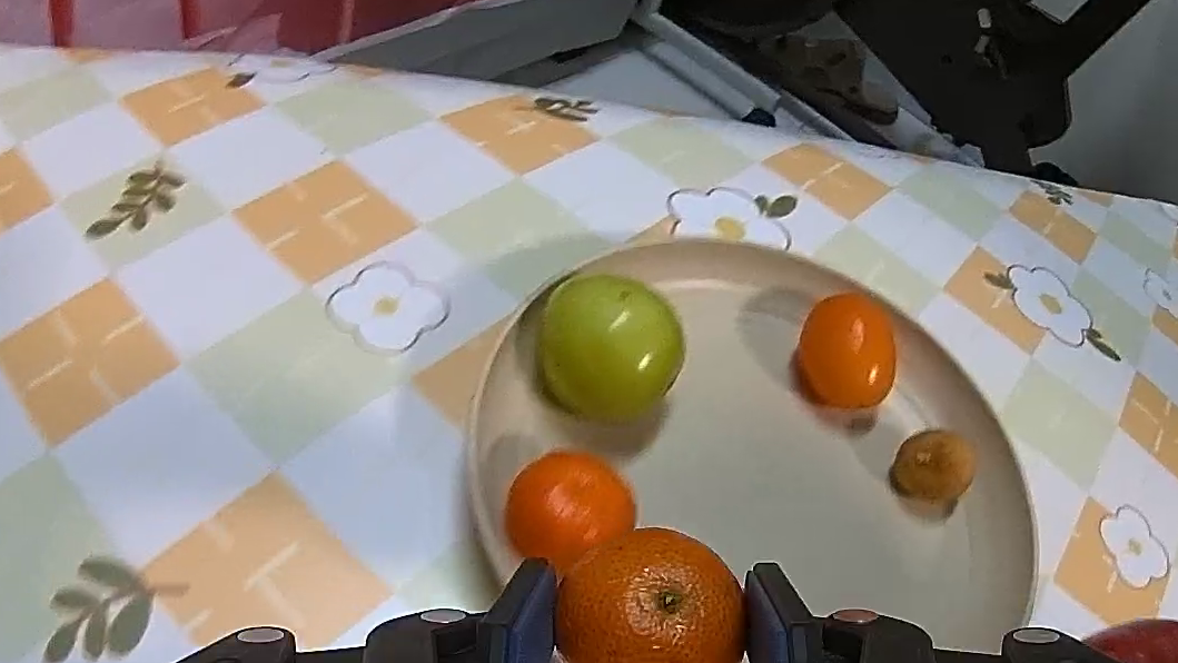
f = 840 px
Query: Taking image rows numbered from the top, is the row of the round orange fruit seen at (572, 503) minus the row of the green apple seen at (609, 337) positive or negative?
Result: Positive
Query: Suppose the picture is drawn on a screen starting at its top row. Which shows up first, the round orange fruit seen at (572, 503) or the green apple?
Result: The green apple
